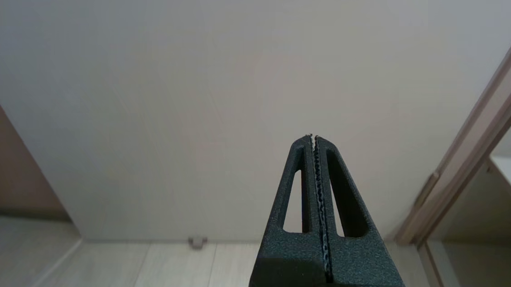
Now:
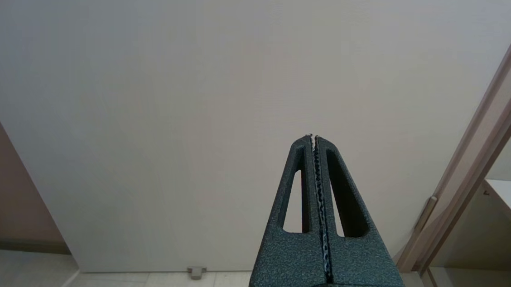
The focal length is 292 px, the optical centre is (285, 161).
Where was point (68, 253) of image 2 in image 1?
[70, 222]
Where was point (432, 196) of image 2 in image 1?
[435, 172]
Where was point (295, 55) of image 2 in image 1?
[298, 22]
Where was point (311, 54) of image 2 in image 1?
[315, 20]
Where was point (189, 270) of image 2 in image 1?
[190, 240]
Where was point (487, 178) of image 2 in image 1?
[492, 155]
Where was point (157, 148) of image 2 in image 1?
[154, 119]
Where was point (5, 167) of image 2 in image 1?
[1, 136]
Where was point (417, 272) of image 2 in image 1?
[414, 246]
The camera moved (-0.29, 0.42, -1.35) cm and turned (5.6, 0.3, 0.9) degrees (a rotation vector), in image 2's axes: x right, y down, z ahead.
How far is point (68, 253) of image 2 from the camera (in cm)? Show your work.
Same point in image 1: (70, 222)
Lens distortion: small
Without the rotation = (70, 222) rotated by (-5.6, -0.3, -0.9) degrees = (63, 256)
Parallax in x = 63 − 68 = -5 px, too small to triangulate
Depth ≈ 85.6 cm
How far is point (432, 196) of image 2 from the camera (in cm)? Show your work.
Same point in image 1: (435, 172)
Lens distortion: small
Without the rotation = (435, 172) rotated by (-5.6, -0.3, -0.9) degrees = (435, 198)
Parallax in x = 435 − 432 = 3 px, too small to triangulate
Depth ≈ 70.1 cm
